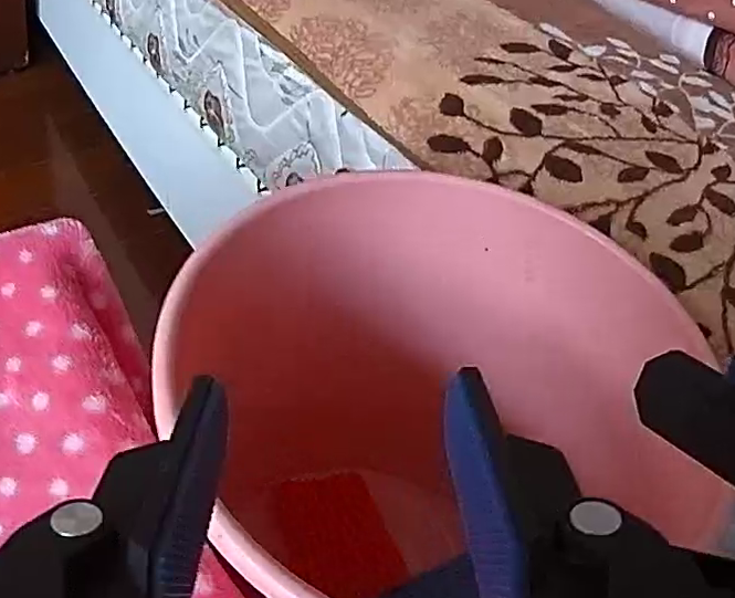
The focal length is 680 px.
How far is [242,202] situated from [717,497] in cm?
55.9

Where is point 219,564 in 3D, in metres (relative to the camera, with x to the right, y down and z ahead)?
(-0.046, 0.085, 0.202)

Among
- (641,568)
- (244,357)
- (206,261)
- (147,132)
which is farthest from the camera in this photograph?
(147,132)

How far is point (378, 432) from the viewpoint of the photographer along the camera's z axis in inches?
16.44

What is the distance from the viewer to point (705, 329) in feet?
1.068

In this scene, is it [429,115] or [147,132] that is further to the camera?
[147,132]

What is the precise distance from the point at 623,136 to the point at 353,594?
32.9cm

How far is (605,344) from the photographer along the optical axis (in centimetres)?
31.9

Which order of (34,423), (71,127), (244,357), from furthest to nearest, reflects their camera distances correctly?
1. (71,127)
2. (244,357)
3. (34,423)

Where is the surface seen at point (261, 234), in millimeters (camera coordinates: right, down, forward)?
(-43, -26, 273)

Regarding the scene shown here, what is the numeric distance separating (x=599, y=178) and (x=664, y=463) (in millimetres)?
182

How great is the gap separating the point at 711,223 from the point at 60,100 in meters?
1.149

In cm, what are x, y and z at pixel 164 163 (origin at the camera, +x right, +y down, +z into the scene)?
(-26.0, -17.1, 83.1)

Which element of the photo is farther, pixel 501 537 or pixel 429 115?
pixel 429 115

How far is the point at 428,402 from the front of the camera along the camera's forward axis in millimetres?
401

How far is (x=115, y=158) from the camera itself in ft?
3.505

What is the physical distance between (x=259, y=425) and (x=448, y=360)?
0.110 meters

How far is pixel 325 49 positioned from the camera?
0.480 metres

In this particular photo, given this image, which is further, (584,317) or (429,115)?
(429,115)

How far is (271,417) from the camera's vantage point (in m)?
0.350

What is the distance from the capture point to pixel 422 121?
428 mm

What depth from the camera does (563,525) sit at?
8.2cm

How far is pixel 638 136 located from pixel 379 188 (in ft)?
0.686
